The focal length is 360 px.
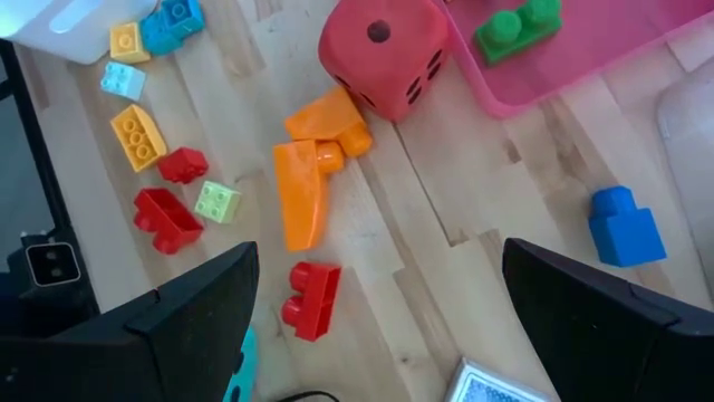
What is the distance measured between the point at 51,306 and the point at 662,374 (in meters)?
0.482

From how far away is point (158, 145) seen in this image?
0.366 m

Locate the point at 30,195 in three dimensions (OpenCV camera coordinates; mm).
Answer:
(-370, -5, 408)

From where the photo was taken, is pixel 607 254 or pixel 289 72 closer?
pixel 607 254

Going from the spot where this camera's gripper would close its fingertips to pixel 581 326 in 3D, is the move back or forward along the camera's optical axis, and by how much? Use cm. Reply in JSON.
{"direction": "back", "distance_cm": 2.9}

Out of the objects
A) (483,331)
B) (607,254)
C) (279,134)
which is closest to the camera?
(607,254)

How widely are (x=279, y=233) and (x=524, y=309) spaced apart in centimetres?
27.7

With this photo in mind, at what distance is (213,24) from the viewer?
381 mm

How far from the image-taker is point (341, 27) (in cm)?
26.7

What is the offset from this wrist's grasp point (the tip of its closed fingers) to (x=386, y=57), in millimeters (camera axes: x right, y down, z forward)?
(11, -121, 152)

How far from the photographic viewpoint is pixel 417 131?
33.2 cm

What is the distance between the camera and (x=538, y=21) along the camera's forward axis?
0.284 meters

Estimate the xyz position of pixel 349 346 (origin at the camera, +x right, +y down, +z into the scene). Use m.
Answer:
(-0.006, 0.134, 0.332)

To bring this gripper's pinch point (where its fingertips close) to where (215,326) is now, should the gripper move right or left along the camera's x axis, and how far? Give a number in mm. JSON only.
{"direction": "left", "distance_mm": 41}

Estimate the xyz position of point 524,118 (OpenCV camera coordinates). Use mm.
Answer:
(147, -71, 315)

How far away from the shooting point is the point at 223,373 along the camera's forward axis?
0.084m

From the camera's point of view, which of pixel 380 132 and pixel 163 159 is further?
pixel 163 159

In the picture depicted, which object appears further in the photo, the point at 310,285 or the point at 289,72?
the point at 289,72

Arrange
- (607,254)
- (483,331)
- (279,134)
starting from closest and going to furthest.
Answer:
(607,254) < (483,331) < (279,134)

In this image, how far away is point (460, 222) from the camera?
0.320 metres

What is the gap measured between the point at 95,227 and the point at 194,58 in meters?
0.213

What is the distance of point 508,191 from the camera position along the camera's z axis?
314 mm

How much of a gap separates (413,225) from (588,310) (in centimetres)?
25.0

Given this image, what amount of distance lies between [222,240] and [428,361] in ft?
0.744

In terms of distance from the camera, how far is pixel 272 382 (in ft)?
1.129

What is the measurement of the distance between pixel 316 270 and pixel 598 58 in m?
0.300

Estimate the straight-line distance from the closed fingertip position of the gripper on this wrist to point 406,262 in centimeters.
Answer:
22.4
